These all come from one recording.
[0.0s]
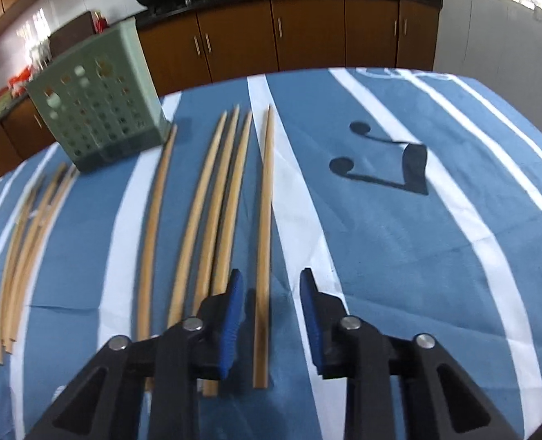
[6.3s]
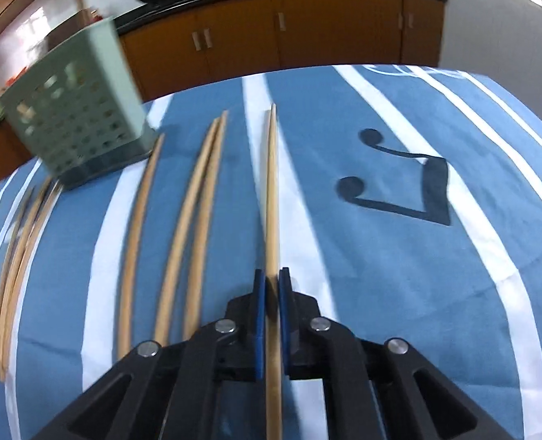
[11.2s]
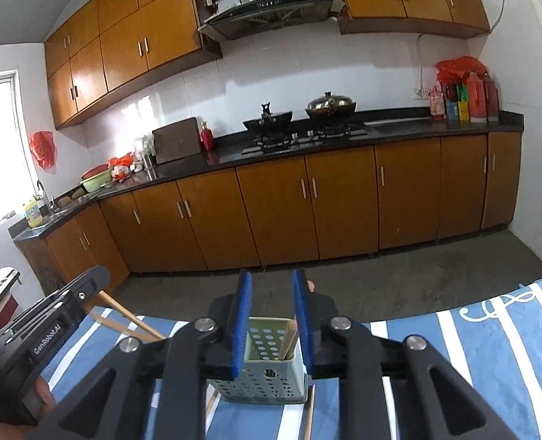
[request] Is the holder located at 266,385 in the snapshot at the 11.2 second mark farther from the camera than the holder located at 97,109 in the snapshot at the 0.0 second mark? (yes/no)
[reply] Yes.
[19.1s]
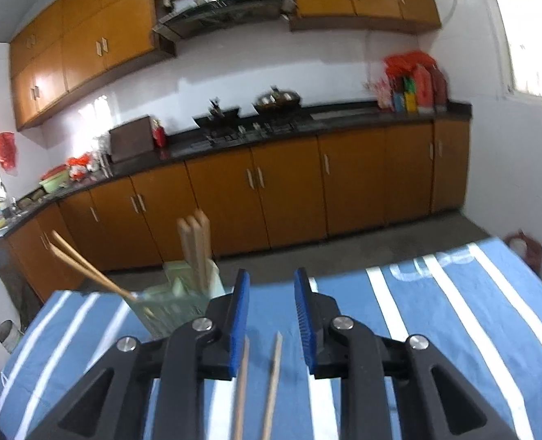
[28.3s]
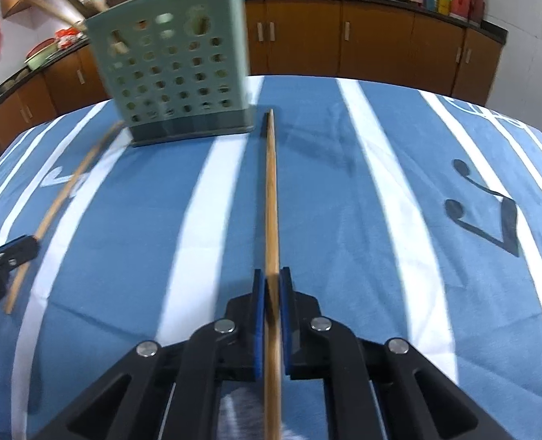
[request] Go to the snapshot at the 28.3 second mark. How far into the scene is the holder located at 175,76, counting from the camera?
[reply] 17.1 centimeters.
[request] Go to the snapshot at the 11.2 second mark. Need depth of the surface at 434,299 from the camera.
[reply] 105.5 centimeters.
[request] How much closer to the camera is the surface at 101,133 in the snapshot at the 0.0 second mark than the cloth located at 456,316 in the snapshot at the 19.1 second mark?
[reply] 9.3 centimeters.
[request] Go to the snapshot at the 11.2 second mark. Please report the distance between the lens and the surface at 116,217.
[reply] 159.5 centimeters.
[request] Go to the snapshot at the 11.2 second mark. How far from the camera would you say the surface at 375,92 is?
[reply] 152.6 centimeters.
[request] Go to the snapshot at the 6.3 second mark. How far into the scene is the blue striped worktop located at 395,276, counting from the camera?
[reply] 12.3 centimeters.
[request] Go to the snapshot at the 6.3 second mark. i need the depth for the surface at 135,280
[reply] 14.1 centimeters.
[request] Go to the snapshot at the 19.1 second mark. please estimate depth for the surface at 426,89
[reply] 132.2 centimeters.
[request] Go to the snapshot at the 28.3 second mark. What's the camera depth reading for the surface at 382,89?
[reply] 28.6 centimeters.
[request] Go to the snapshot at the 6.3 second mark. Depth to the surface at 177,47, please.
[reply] 97.3 centimeters.
